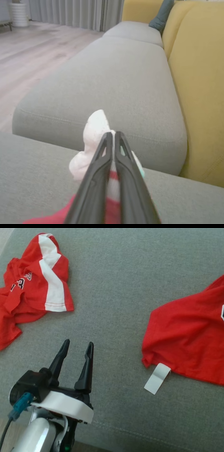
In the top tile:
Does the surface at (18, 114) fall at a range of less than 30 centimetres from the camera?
Nope
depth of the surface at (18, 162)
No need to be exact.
27 centimetres
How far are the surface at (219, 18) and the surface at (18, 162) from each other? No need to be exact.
75 centimetres
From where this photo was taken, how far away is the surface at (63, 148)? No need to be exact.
33 centimetres
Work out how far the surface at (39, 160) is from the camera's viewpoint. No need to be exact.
28 centimetres
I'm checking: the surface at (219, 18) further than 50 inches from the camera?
Nope
